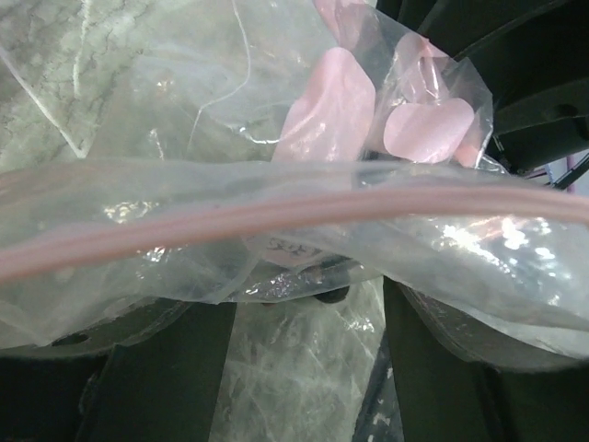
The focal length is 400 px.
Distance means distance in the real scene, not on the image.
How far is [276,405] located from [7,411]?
0.125 meters

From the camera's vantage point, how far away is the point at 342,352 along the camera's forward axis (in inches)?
7.22

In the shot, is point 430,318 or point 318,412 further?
point 318,412

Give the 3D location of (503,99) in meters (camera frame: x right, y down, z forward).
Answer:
(0.071, -0.041, 0.128)

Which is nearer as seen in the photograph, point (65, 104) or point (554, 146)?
point (65, 104)

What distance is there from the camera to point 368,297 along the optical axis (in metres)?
0.200

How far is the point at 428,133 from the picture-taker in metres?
0.112

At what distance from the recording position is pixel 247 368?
0.157m

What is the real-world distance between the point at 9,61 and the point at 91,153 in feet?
0.127

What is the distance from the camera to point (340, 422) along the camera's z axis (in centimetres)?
17.3

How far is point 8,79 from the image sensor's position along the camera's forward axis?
14.1 centimetres

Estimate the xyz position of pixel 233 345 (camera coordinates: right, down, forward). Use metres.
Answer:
(-0.023, 0.049, 0.157)

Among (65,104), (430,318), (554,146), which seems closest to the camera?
(430,318)

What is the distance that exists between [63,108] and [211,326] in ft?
0.315

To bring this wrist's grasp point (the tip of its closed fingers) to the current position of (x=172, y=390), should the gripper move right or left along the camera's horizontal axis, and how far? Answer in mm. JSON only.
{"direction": "left", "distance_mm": 33}

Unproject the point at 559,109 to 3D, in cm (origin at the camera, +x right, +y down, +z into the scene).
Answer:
(8.4, -3.6, 11.9)

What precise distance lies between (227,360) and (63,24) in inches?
5.54

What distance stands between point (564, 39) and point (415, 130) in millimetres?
53

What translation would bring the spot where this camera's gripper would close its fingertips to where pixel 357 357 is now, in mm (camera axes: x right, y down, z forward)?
(24, 47, 38)

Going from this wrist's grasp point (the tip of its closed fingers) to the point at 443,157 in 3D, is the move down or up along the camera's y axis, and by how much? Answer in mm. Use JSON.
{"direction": "up", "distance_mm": 37}

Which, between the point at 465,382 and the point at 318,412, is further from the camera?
the point at 318,412

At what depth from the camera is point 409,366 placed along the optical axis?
0.096 meters

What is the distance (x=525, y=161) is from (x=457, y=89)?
20.4 cm

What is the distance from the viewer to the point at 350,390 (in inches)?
7.08

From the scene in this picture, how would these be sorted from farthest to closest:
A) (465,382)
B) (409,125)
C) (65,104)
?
(65,104), (409,125), (465,382)

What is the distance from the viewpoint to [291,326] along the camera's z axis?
0.566ft

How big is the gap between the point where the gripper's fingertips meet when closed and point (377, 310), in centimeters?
7.0
